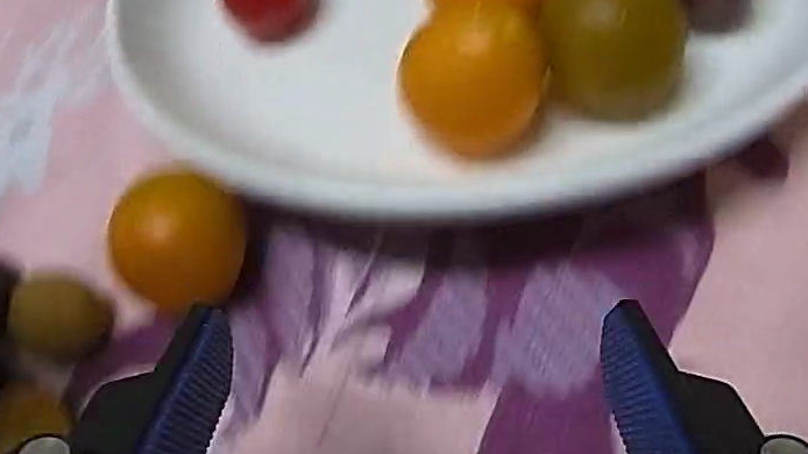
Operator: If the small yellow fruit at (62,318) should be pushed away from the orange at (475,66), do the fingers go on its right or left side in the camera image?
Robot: right
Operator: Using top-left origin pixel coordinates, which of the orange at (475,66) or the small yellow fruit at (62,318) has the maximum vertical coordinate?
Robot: the small yellow fruit
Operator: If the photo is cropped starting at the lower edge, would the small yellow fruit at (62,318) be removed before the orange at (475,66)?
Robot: yes
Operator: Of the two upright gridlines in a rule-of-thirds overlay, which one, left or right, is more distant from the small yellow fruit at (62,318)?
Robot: right
